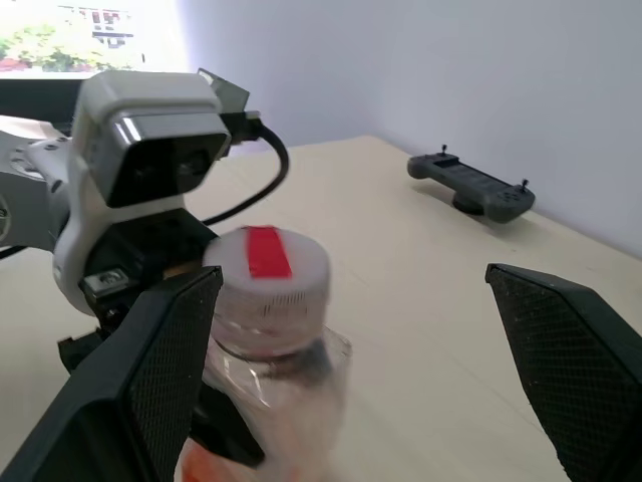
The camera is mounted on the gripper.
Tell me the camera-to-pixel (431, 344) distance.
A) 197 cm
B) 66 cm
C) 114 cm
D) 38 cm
D) 38 cm
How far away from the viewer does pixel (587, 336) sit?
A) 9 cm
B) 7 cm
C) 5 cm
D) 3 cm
B) 7 cm
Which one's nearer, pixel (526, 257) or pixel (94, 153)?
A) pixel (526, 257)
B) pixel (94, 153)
B) pixel (94, 153)
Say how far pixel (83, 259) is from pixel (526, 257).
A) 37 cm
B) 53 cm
B) 53 cm
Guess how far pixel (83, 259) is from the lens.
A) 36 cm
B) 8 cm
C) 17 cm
C) 17 cm
